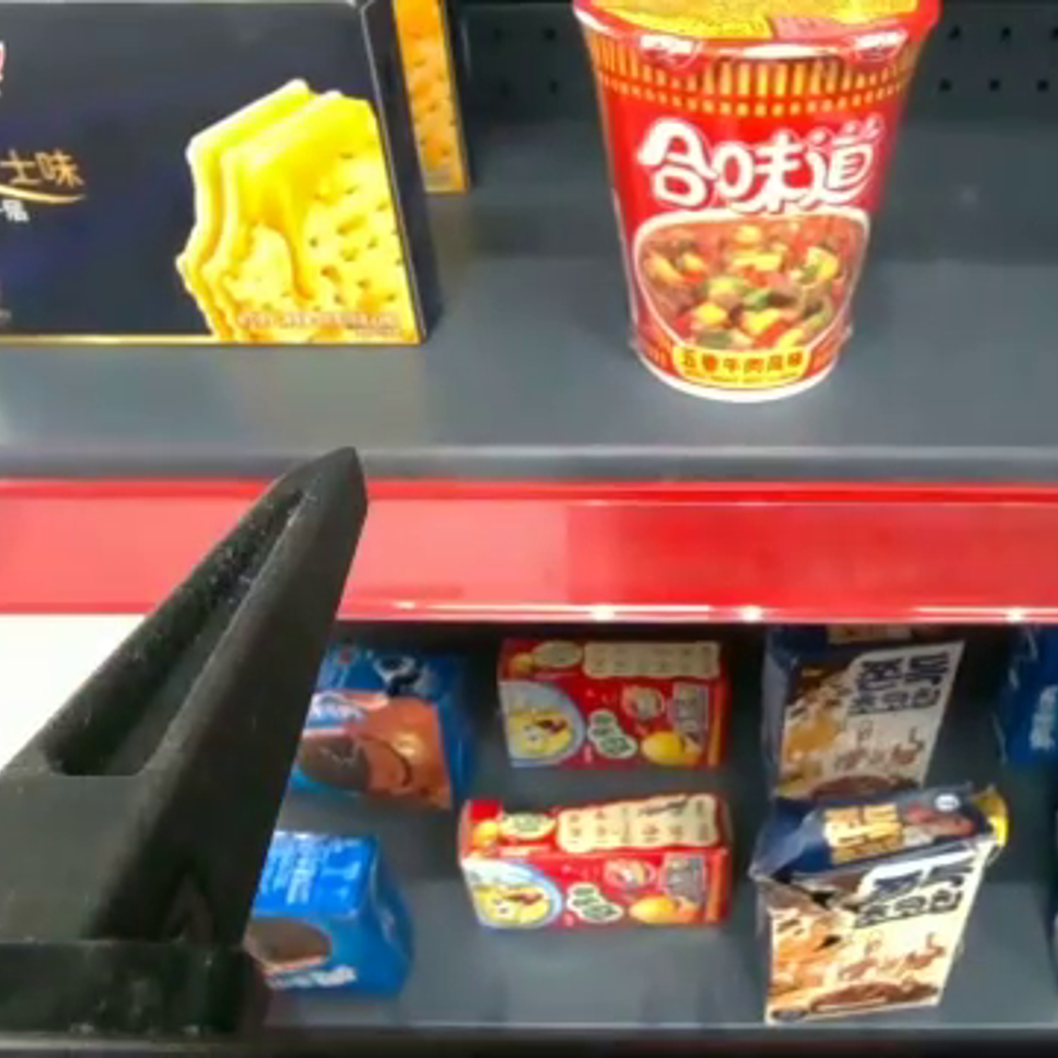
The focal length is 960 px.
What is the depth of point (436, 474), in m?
0.273
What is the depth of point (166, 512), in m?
0.268
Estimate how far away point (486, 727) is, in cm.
67.7
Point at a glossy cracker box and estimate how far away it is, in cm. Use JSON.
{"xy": [612, 703], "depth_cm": 63.4}
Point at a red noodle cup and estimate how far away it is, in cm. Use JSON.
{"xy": [750, 89], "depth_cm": 22.6}
